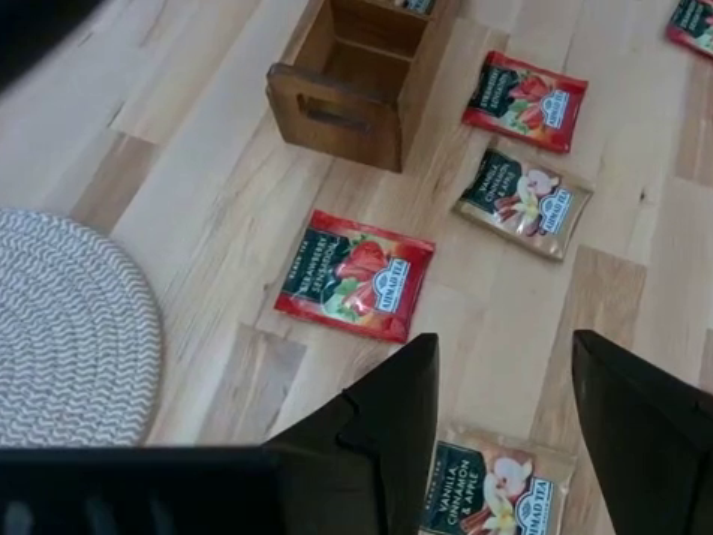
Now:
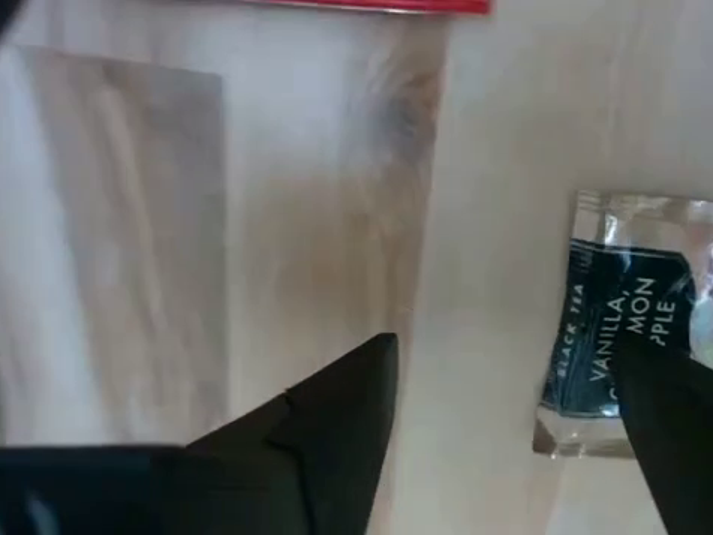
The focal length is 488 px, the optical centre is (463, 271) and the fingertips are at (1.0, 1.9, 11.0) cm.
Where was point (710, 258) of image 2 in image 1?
[493, 456]
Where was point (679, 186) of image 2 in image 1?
[480, 423]
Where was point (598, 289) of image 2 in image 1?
[445, 463]
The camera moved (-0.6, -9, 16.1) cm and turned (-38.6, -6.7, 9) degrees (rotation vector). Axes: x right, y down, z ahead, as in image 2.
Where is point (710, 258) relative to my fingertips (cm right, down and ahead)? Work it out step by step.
Same point in image 1: (493, 456)
Lens distortion: small
Corrected for the turn = (493, 456) rotated by (38.6, 6.7, -9) degrees = (554, 103)
Parallax in x = 554 - 710 = -156 px
Pixels from centre = 554 - 463 = 91 px
Depth = (focal length × move right - pixels from centre × move ahead) / parallax = (488 × (-0.6) - 91 × 16.1) / (-156) = (-292.8 - 1465.1) / (-156) = -1757.9 / (-156) = 11.3 cm
Right of the camera = (x - centre x) × depth / focal length = (710 - 463) × 11.3 / 488 = 5.7 cm
Down from the camera = (y - centre y) × depth / focal length = (258 - 271) × 11.3 / 488 = -0.3 cm
Offset = (right, down, depth) - fingertips = (5.7, -0.3, 11.3) - (1.0, 1.9, 11.0) = (4.7, -2.2, 0.3) cm
Would closing now pinch that exact spot? no
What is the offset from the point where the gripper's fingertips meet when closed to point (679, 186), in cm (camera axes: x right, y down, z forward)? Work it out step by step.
Same point in image 1: (480, 423)
Lens distortion: small
Corrected for the turn = (480, 423) rotated by (38.6, 6.7, -9) degrees = (538, 72)
Parallax in x = 538 - 679 = -141 px
Pixels from centre = 538 - 463 = 75 px
Depth = (focal length × move right - pixels from centre × move ahead) / parallax = (488 × (-0.6) - 75 × 16.1) / (-141) = (-292.8 - 1207.5) / (-141) = -1500.3 / (-141) = 10.6 cm
Right of the camera = (x - centre x) × depth / focal length = (679 - 463) × 10.6 / 488 = 4.7 cm
Down from the camera = (y - centre y) × depth / focal length = (186 - 271) × 10.6 / 488 = -1.8 cm
Offset = (right, down, depth) - fingertips = (4.7, -1.8, 10.6) - (1.0, 1.9, 11.0) = (3.7, -3.7, -0.4) cm
Would closing now pinch that exact spot? no
